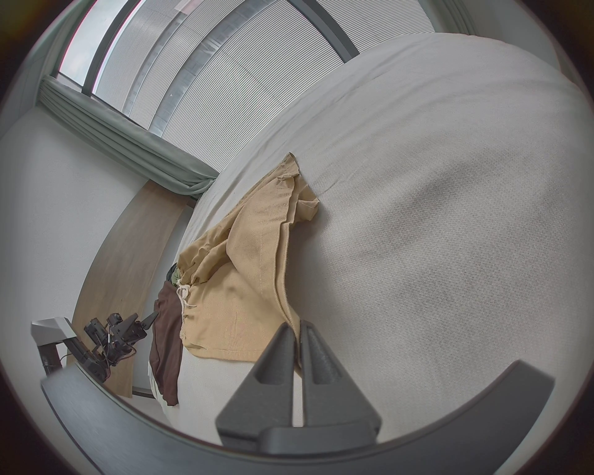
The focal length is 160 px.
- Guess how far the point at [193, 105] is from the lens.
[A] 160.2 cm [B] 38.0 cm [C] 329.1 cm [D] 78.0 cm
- [D]
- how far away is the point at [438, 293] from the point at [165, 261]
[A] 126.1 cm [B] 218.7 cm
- [A]
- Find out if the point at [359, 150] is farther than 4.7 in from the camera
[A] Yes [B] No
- [A]
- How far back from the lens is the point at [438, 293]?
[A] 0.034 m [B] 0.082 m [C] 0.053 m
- [B]
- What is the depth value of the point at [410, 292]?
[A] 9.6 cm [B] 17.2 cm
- [A]
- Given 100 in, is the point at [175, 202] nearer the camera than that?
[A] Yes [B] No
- [A]
